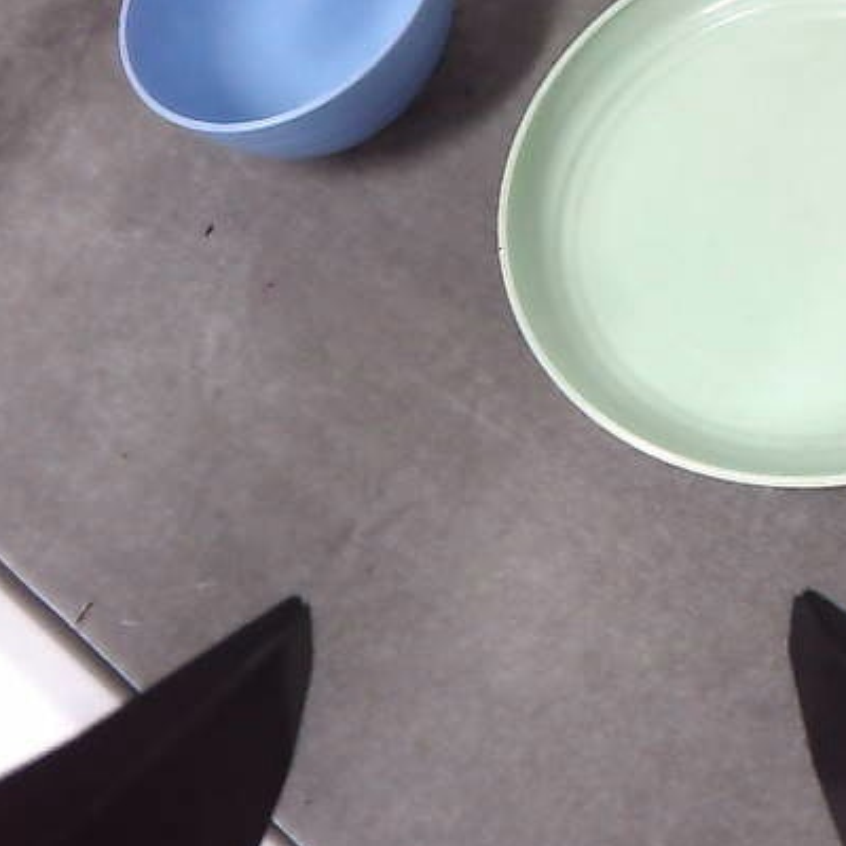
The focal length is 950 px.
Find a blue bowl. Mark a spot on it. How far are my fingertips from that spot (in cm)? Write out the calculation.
Where the fingertips would meet: pixel (557, 626), depth ≈ 12.3 cm
Blue bowl: pixel (286, 17), depth ≈ 41.6 cm
Ahead = object depth - fingertip depth = 41.6 - 12.3 = 29.3 cm
Right of the fingertips ≈ -11.5 cm
Down from the fingertips ≈ -19.4 cm
Straight-line distance = sqrt(ahead^2 + right^2 + down^2) = sqrt(29.3^2 + (-11.5)^2 + (-19.4)^2) = 37.0 cm
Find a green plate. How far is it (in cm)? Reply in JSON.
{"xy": [832, 193], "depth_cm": 32.2}
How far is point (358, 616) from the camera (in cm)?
32.2
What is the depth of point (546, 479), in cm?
32.0
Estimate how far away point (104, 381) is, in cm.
38.7
